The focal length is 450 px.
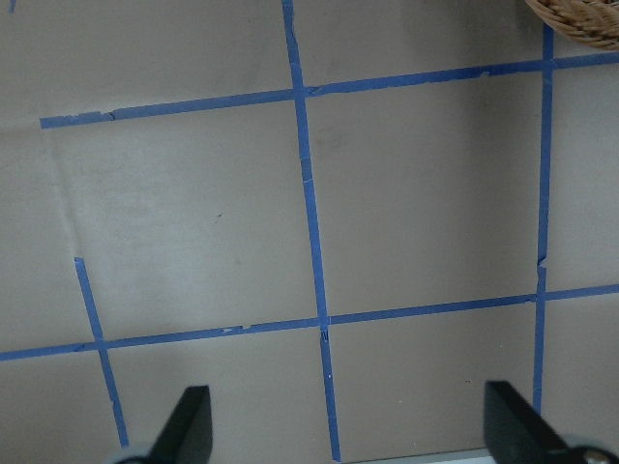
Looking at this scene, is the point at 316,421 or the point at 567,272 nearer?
the point at 567,272

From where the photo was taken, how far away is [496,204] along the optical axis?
45.6 centimetres

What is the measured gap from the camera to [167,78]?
41.8 centimetres

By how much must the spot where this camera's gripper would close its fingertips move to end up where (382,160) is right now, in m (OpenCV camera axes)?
(0.058, -0.128, 0.282)

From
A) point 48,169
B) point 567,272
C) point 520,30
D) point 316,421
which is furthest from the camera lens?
point 316,421

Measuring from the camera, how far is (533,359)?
1.659 ft

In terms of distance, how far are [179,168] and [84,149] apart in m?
0.09

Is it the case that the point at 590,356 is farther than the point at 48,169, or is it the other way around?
the point at 590,356

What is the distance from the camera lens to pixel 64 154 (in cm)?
43.5

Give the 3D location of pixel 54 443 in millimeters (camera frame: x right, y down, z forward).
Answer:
(-302, 249, 526)

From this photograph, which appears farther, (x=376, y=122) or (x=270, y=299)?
(x=270, y=299)

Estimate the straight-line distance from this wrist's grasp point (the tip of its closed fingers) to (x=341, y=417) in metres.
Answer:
0.40

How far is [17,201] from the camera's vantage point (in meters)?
0.45

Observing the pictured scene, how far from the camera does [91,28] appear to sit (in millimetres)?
406

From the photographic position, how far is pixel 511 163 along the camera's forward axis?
445 millimetres

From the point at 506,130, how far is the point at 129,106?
0.36 meters

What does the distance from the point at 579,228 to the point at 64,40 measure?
0.54m

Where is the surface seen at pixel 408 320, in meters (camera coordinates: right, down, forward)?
(0.106, 0.096, 0.490)

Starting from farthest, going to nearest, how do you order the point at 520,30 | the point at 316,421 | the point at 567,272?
the point at 316,421
the point at 567,272
the point at 520,30

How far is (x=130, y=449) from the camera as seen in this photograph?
1.739 ft

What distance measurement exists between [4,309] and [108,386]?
0.14 meters

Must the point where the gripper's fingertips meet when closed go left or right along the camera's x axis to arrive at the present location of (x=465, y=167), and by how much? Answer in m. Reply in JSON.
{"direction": "right", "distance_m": 0.141}

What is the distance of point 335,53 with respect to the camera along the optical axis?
415 mm

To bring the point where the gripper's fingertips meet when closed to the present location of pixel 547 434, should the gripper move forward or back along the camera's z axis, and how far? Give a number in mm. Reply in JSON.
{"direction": "back", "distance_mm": 48}

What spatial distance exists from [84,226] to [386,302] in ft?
1.05

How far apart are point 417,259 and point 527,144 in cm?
15.6

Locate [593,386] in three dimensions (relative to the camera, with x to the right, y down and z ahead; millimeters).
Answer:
(325, 178, 516)
